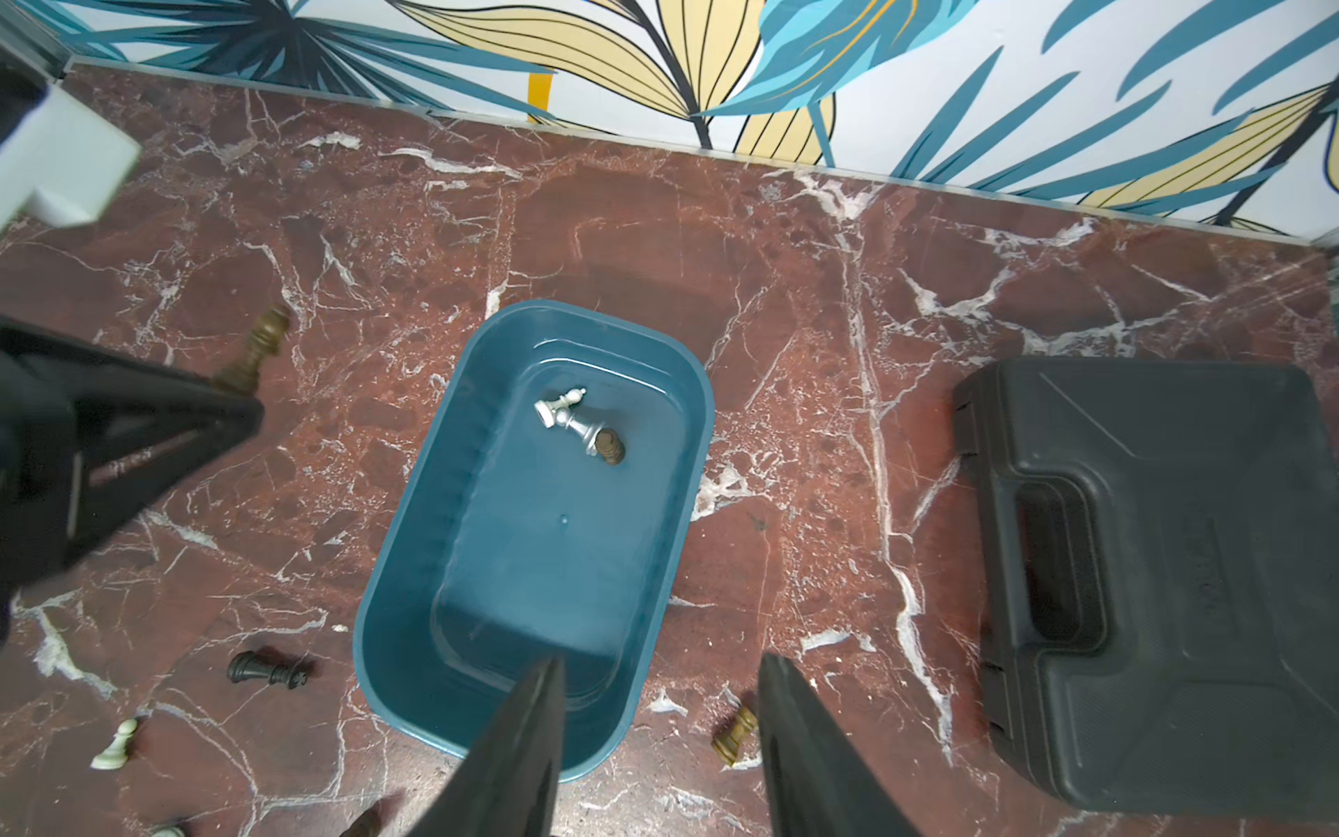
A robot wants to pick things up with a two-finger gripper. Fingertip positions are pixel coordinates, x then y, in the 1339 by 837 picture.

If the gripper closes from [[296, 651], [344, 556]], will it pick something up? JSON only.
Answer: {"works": false, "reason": "misses"}

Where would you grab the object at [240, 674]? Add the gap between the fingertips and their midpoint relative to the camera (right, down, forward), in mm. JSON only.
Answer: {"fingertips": [[243, 721], [296, 621]], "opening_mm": 63, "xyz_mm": [-262, 164, 319]}

